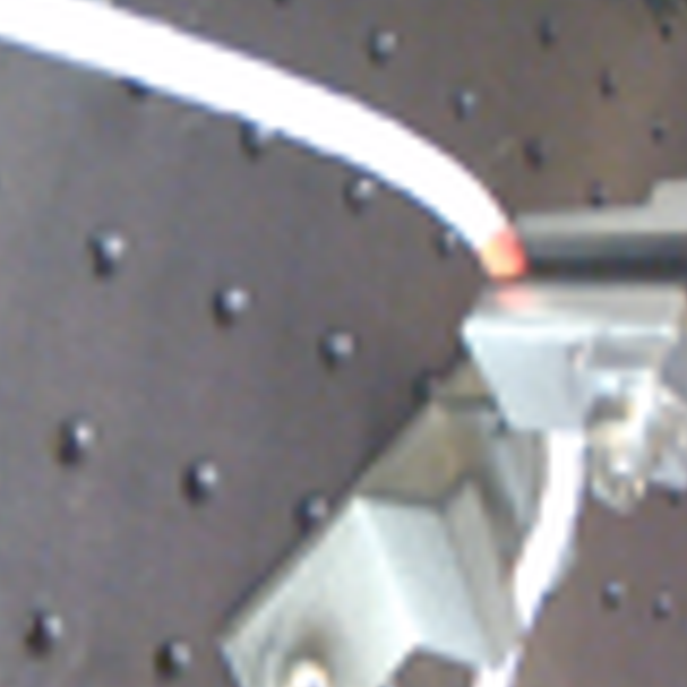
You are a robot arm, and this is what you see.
From the viewpoint, the spot at pixel <364, 218> is farther than the black perforated tabletop at pixel <38, 416> by approximately 4.1 centimetres.
Judging by eye, the spot at pixel <167, 184> is 15.6 centimetres from the camera.
Measured point to point, the spot at pixel <579, 614> and the black perforated tabletop at pixel <38, 416> are 14.3 centimetres apart.
The Euclidean distance from the spot at pixel <313, 450> to the small metal bracket at pixel <382, 588> measures 2.6 centimetres.
The depth at the small metal bracket at pixel <382, 588> is 17.9 centimetres.
The camera sees the spot at pixel <425, 261> at a depth of 19.1 centimetres.
The spot at pixel <313, 450> lies at roughly 17.4 centimetres from the camera.
